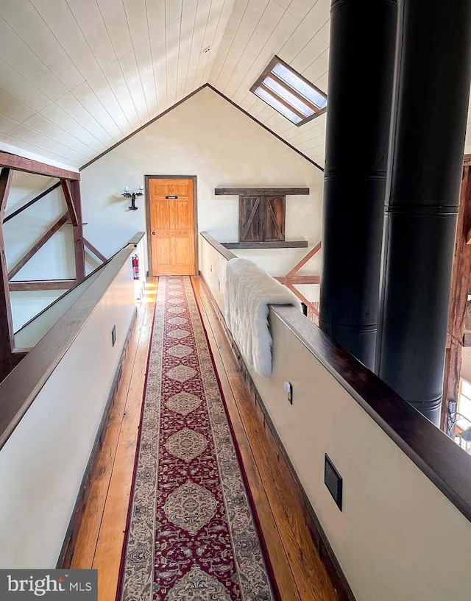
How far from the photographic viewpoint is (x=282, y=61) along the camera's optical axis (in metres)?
5.14

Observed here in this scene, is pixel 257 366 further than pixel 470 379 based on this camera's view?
No

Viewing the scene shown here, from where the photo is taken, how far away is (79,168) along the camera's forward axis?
7.54 m

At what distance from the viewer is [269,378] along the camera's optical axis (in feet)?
8.09

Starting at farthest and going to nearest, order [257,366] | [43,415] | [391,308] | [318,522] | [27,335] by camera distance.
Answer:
[27,335]
[257,366]
[391,308]
[318,522]
[43,415]

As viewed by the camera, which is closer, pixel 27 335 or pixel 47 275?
pixel 27 335

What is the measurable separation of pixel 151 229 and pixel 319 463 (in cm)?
698

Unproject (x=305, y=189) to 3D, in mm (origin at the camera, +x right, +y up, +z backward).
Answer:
(1328, 2100, -8352)

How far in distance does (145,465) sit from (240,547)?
75 centimetres

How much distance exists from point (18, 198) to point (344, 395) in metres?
7.48

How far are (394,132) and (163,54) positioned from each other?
3.47 m

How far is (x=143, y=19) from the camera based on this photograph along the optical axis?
343 cm

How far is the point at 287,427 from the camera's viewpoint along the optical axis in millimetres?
2133

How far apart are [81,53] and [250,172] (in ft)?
16.7

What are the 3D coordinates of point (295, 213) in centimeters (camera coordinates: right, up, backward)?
(116, 167, -852)

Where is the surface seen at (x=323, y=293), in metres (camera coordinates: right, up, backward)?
(0.46, 0.03, -2.29)

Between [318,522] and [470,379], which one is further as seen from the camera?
[470,379]

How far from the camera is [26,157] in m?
4.96

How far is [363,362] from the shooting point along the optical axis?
2.23m

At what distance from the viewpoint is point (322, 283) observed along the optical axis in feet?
7.50

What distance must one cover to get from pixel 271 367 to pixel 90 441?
1003 mm

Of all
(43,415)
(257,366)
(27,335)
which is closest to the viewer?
(43,415)

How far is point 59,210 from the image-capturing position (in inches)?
301
